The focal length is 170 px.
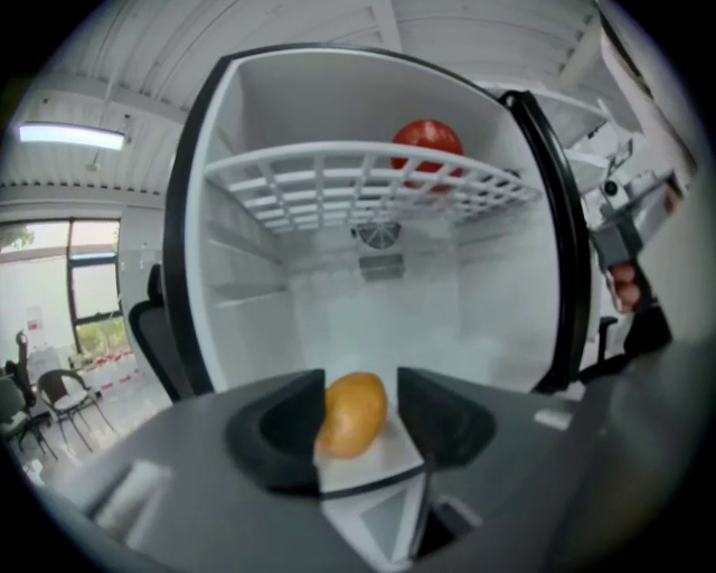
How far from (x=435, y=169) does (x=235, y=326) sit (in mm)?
212

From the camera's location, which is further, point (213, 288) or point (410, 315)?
point (410, 315)

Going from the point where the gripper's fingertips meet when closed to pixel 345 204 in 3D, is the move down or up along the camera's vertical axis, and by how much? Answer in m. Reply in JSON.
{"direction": "up", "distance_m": 0.143}

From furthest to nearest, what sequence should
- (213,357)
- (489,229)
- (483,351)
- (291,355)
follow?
(483,351), (489,229), (291,355), (213,357)

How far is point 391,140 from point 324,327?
336 millimetres

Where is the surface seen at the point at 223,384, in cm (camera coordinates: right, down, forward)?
(-8.0, 5.7, 7.5)

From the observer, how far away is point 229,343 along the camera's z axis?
90 mm

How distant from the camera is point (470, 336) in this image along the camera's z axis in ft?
1.033

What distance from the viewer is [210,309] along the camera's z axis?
0.078 meters

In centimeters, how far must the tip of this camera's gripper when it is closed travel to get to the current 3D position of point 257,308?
11.2

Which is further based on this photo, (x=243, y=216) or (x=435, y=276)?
(x=435, y=276)

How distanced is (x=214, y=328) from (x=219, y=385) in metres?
0.034

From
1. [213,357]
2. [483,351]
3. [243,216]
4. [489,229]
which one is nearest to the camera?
[213,357]

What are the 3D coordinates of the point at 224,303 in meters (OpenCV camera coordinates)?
(-0.087, 0.011, 0.092)

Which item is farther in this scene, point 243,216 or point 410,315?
point 410,315

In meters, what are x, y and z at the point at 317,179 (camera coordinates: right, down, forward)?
(-0.031, -0.079, 0.110)

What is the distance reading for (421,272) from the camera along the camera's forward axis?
0.325m

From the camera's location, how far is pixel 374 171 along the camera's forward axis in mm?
114

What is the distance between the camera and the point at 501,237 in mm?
225

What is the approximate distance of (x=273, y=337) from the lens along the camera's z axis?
6.61 inches

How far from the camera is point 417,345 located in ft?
1.057

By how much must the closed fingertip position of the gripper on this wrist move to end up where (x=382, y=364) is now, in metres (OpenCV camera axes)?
(0.036, 0.096, 0.196)

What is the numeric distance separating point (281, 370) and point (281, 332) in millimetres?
47

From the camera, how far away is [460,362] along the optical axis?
1.116 ft

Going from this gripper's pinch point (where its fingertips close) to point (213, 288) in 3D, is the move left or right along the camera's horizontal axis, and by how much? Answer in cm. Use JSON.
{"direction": "left", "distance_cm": 9.5}

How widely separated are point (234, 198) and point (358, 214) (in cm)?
13.9

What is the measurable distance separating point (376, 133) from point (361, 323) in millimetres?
318
